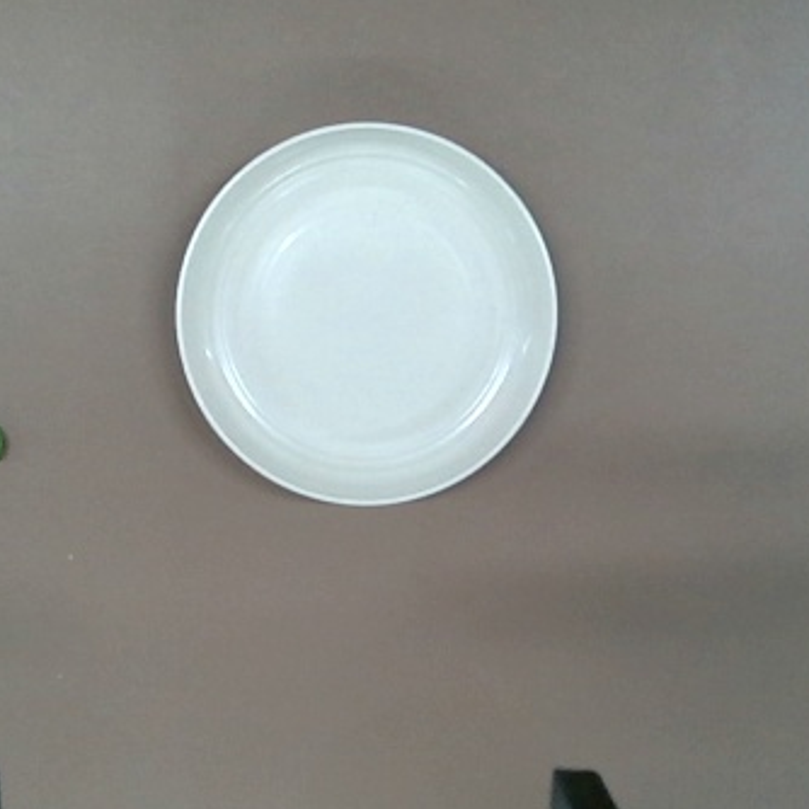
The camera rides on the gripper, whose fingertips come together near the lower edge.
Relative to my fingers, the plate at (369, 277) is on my right.
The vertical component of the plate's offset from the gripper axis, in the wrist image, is 11.2 centimetres up.
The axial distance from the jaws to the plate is 35.3 centimetres.
